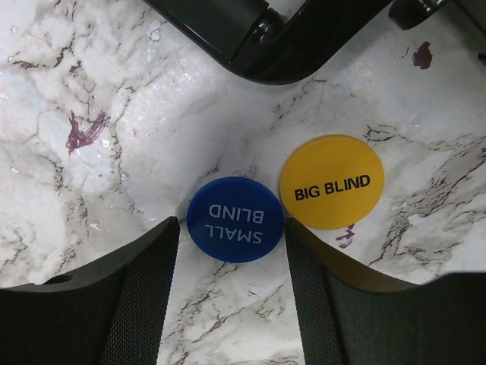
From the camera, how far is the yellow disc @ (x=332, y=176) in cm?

13.7

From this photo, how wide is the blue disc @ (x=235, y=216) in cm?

4.7

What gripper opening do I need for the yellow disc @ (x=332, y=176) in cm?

4.8

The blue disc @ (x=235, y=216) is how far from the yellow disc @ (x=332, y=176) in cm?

4.8

